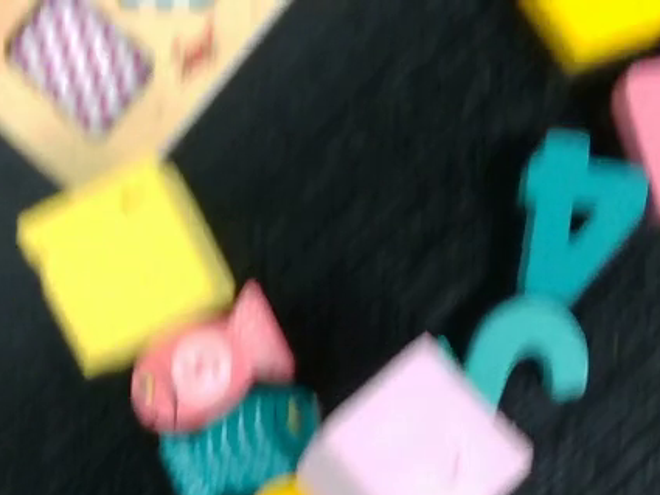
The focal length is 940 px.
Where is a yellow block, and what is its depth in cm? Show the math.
Pixel: (125, 255)
Opposite edges: (48, 302), (205, 223)
Span in the image = √((205 − 48)² + (302 − 223)²) = 176 px
True span ≈ 4.3 cm
Depth = focal length × true span ÷ span in the image = 940 × 4.3 ÷ 176 = 23.0 cm
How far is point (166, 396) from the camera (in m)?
0.24
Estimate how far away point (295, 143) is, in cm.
25.8
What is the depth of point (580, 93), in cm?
25.3
